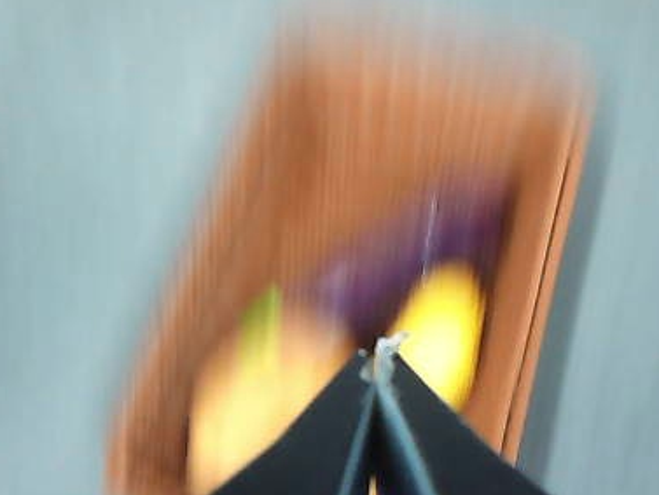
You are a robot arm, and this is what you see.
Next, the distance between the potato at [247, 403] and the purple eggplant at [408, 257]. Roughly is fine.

Estimated: 118 millimetres.

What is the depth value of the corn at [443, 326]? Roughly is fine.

The corn at [443, 326] sits about 409 millimetres away.

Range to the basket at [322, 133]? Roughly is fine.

Roughly 520 millimetres from the viewpoint.

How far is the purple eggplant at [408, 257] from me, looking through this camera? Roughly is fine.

437 millimetres.

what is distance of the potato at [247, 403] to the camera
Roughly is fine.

Close to 392 millimetres.

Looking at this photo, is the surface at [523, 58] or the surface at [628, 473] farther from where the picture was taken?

The surface at [523, 58], by depth.

